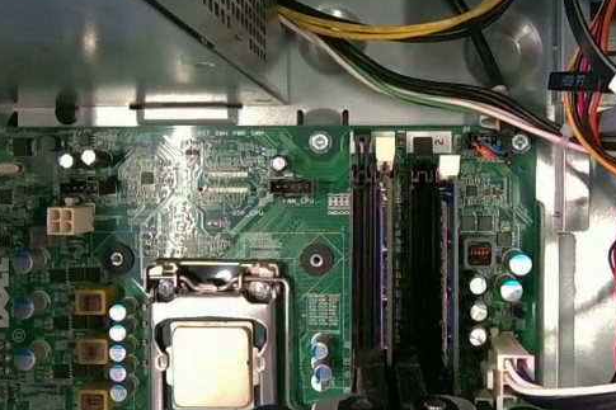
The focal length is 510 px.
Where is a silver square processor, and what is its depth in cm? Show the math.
Pixel: (211, 350)
Endpoints: (169, 366), (253, 366)
Apparent size = 253 - 169 = 84 px
Real size ≈ 3.0 cm
Distance = focal length * real size / apparent size = 510 * 3.0 / 84 = 18.2 cm
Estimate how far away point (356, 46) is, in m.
0.184
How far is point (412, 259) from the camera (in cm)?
17.0
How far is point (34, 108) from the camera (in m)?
0.194
